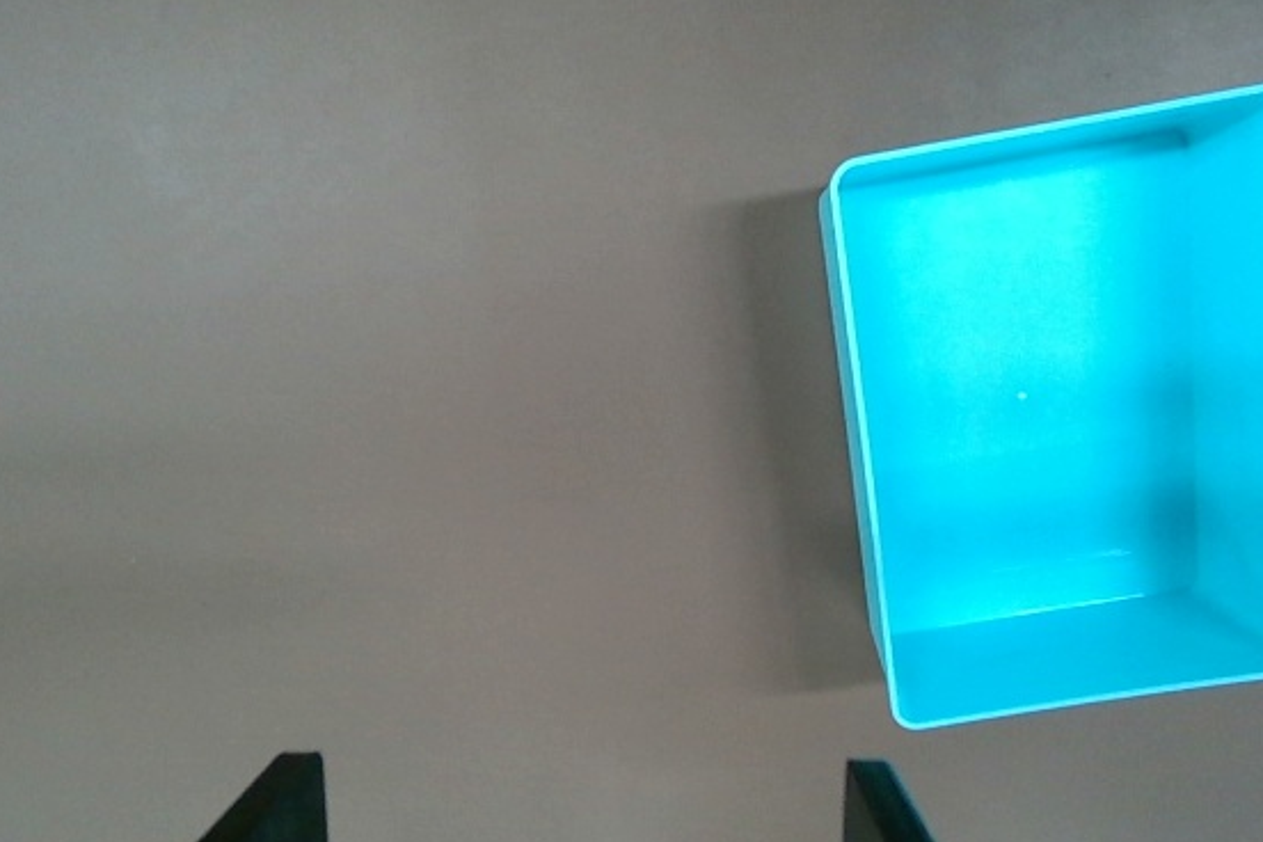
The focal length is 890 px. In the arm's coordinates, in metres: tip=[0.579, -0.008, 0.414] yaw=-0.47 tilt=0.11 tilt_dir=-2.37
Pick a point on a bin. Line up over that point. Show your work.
Bin: pixel (1058, 131)
Spot straight below the gripper: (650, 408)
Offset right in the image ~ 0.207 m
Offset up in the image ~ 0.154 m
Image right, in the arm's axes = (cos(yaw), sin(yaw)) = (cos(-0.47), sin(-0.47)) = (0.892, -0.453)
Image up, in the arm's axes = (-sin(yaw), cos(yaw)) = (0.453, 0.892)
Move = offset right * image right + offset up * image up = 0.207 * (0.892, -0.453) + 0.154 * (0.453, 0.892) = (0.254, 0.044) m
Goal = tip + move = (0.579, -0.008) + (0.254, 0.044) = (0.833, 0.036) m
Length of the move = sqrt(0.254**2 + 0.044**2) = 0.258 m
Lined up before the move (within 0.02 m)? 0.258 >= 0.02, so no
